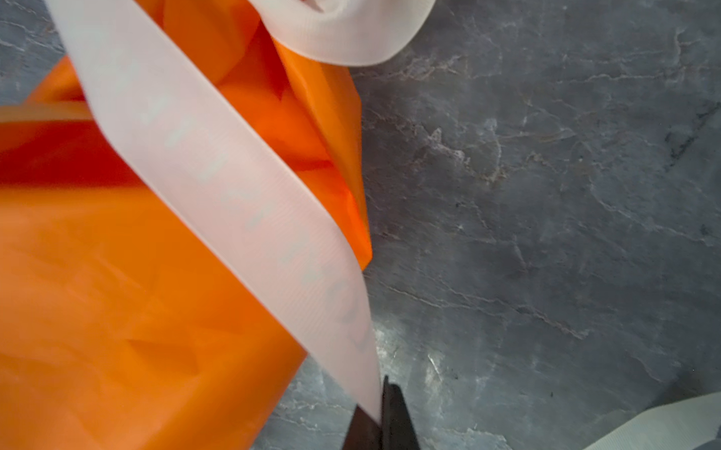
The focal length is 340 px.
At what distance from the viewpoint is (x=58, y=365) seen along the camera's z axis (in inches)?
3.76

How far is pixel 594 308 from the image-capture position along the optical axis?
152mm

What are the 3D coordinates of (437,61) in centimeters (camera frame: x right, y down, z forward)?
(3.6, -7.0, 15.1)

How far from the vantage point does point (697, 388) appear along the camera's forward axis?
0.150 m

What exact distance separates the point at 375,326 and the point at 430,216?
0.185ft

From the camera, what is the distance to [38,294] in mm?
92

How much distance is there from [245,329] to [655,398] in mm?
184

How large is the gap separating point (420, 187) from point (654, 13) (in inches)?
4.88

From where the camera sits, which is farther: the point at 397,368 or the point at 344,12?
the point at 397,368

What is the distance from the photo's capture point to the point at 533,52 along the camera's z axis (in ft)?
0.477

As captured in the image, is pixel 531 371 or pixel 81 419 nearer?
pixel 81 419

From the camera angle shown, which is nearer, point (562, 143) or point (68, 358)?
point (68, 358)

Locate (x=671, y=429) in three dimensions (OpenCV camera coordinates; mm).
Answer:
(145, 89, 153)

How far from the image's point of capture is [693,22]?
13.6 centimetres

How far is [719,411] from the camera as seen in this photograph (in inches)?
5.89

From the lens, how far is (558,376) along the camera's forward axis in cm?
15.7

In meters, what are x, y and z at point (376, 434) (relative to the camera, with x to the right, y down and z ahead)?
(0.004, 0.042, 0.075)

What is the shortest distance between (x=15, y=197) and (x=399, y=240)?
0.126 m

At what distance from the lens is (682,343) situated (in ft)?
0.489

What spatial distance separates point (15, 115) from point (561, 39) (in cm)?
18.6

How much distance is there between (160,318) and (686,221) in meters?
0.210
